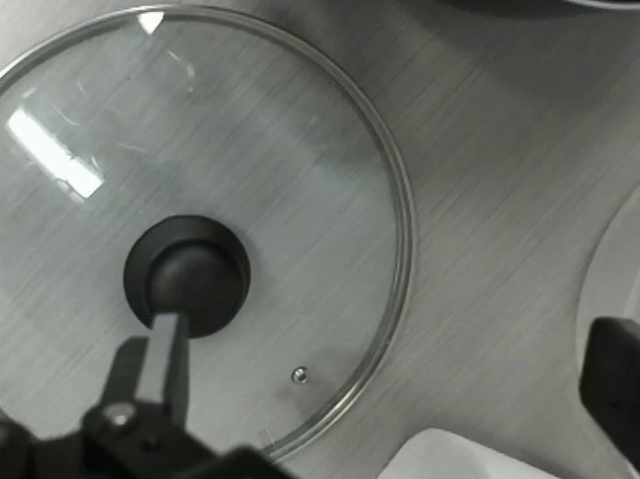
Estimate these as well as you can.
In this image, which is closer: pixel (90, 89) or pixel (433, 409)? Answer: Pixel (90, 89)
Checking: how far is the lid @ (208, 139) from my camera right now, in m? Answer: 0.356 m
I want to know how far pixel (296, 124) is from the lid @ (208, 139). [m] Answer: 0.045 m
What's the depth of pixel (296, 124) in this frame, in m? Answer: 0.366 m
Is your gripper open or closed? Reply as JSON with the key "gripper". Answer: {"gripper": "open"}
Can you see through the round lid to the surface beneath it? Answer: Yes, it's see-through.
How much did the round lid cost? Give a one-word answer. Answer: Unknown
